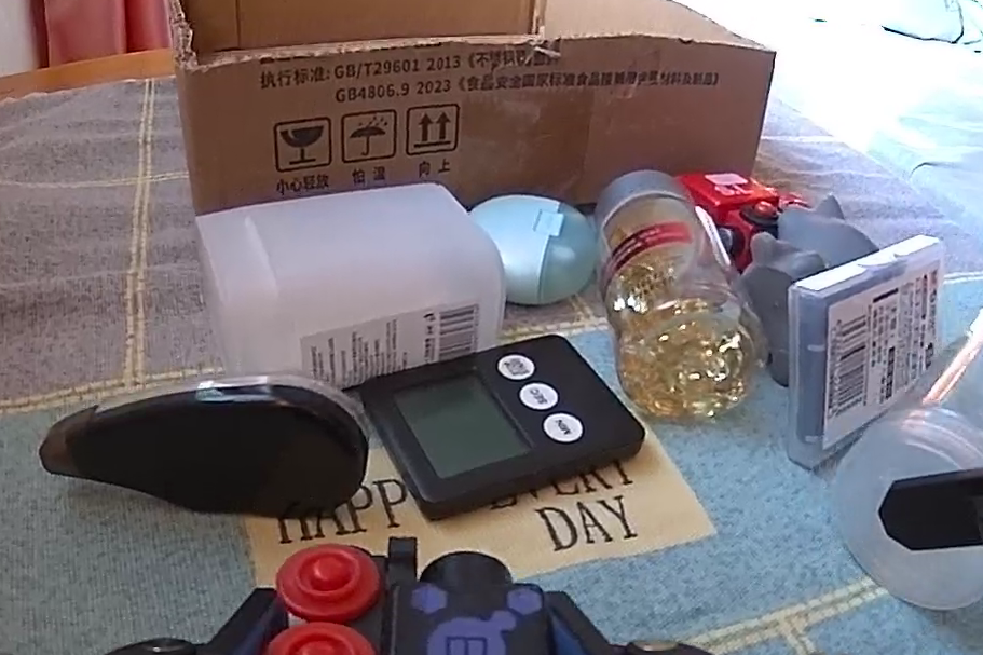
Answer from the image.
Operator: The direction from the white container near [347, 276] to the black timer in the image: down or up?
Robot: Down
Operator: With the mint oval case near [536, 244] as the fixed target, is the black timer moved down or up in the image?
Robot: Up
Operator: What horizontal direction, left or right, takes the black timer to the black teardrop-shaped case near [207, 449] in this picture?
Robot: Left
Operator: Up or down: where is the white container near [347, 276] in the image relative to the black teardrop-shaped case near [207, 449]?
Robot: Up
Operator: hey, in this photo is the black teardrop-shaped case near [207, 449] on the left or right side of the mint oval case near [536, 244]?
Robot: Left
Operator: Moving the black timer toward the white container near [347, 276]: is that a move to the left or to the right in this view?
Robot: Left
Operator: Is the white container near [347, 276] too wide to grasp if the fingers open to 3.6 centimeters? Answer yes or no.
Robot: Yes
